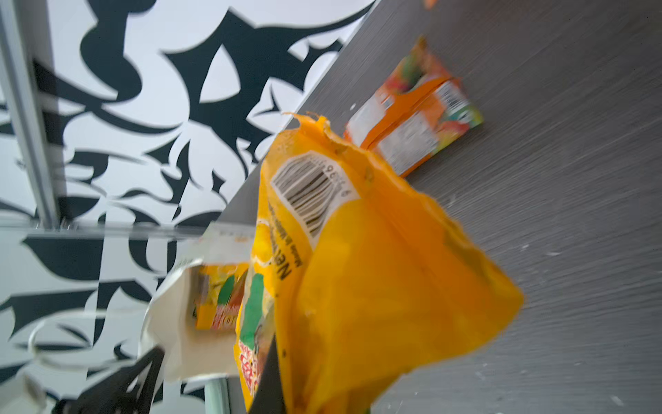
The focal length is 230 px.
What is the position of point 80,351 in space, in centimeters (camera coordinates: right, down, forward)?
(-60.7, 33.9, 58.9)

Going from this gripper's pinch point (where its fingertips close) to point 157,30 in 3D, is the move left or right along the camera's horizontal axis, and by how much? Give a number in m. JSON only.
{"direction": "left", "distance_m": 0.245}

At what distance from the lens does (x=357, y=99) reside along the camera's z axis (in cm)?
37.2

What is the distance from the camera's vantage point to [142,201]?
2.231ft

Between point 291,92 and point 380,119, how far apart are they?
0.899ft

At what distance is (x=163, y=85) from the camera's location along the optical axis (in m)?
0.425

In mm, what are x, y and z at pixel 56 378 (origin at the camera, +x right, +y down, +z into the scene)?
(-620, 376, 546)

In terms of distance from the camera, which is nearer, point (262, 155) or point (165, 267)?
point (262, 155)

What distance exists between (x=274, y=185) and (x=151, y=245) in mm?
889

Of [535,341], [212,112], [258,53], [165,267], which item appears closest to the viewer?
[535,341]

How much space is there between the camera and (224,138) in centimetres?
55.7

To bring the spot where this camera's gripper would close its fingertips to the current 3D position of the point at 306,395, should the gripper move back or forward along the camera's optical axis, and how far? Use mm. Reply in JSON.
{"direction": "back", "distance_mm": 35}

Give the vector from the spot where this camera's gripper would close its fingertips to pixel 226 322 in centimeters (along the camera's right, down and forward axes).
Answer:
(-16.7, 14.4, 33.1)

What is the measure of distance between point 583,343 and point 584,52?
0.712 feet

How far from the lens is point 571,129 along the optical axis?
7.53 inches

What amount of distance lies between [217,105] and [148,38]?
0.141m

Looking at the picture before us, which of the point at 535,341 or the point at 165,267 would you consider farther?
the point at 165,267

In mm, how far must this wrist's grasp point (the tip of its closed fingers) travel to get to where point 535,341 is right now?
218

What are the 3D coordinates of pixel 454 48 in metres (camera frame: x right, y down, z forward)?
(0.156, -0.173, 0.265)

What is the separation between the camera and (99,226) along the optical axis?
711mm

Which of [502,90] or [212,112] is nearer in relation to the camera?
[502,90]

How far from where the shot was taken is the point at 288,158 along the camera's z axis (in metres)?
0.113

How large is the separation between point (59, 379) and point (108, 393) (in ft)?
1.701

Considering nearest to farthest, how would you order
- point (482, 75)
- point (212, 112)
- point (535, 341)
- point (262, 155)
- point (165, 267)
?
point (535, 341) → point (482, 75) → point (212, 112) → point (262, 155) → point (165, 267)

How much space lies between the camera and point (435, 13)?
0.286 meters

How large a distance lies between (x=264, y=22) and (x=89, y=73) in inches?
11.70

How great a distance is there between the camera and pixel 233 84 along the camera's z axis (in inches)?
17.82
